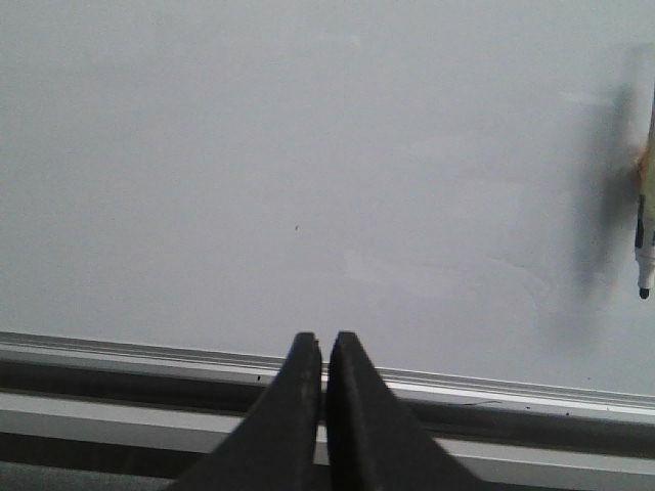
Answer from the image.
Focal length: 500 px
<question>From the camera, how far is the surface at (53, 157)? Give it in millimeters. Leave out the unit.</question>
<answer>261</answer>
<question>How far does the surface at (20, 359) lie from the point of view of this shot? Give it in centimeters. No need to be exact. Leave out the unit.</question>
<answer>30</answer>
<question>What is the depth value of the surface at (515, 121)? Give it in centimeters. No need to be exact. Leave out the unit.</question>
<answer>25</answer>
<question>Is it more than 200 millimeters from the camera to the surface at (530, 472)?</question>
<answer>Yes.</answer>
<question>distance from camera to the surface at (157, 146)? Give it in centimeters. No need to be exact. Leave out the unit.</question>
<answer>26</answer>
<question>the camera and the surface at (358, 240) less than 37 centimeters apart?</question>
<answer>Yes.</answer>
